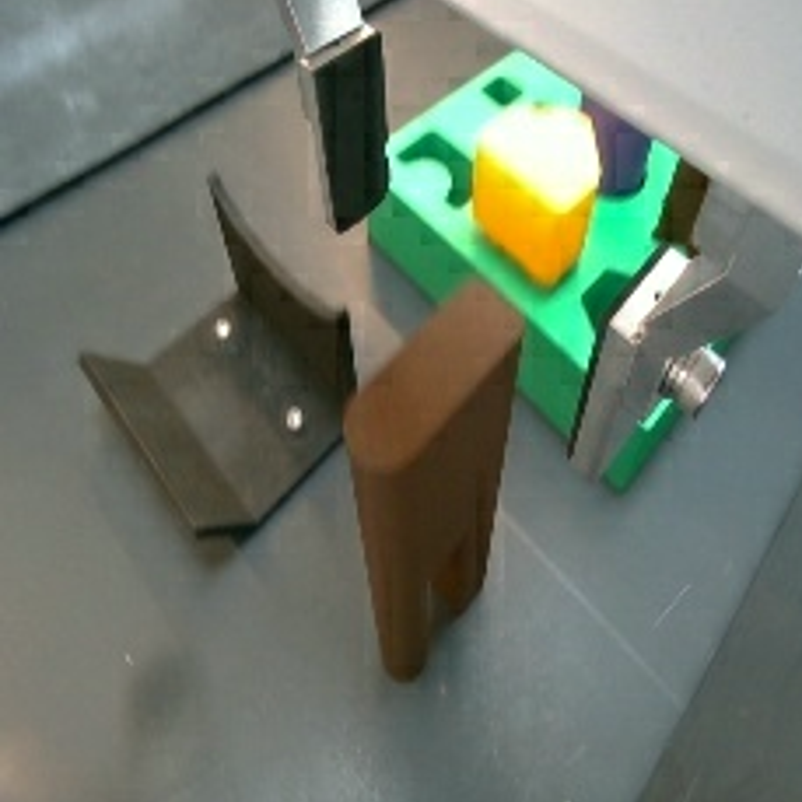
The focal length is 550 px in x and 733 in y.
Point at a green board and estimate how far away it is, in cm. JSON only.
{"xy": [425, 225], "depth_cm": 34.5}
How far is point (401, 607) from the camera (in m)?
0.206
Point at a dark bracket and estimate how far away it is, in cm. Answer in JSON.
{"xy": [250, 401], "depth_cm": 33.1}
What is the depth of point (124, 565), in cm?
29.0
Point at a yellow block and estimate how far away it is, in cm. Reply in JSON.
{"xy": [537, 169], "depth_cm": 28.4}
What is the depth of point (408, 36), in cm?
54.0
